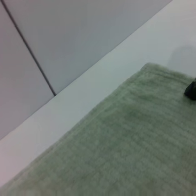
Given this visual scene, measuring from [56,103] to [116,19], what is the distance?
0.20 metres

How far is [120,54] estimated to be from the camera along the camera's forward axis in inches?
19.22

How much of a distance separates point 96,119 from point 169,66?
0.16 metres

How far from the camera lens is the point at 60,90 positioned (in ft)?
1.51

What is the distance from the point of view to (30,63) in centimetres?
39.6

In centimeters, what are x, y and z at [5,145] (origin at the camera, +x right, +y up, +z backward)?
(-14.6, -7.5, -39.7)

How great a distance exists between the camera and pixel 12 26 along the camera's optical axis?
35.5 cm

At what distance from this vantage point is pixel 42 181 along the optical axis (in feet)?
1.06

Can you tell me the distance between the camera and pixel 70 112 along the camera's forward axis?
411mm

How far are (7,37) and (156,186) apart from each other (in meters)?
0.28

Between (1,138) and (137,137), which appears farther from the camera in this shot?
(1,138)

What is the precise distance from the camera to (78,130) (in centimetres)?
37.0

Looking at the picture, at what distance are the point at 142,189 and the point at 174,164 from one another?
0.159 feet

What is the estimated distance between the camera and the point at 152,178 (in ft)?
0.95

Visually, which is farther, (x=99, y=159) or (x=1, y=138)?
(x=1, y=138)

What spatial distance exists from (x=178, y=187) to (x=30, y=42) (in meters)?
0.28

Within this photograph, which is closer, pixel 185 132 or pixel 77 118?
pixel 185 132

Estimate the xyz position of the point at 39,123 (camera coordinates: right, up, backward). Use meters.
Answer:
(-0.097, -0.043, -0.414)

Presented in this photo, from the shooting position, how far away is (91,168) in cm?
31.8

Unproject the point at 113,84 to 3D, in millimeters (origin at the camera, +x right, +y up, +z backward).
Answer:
(27, 24, -430)

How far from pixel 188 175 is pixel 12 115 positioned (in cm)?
28.1
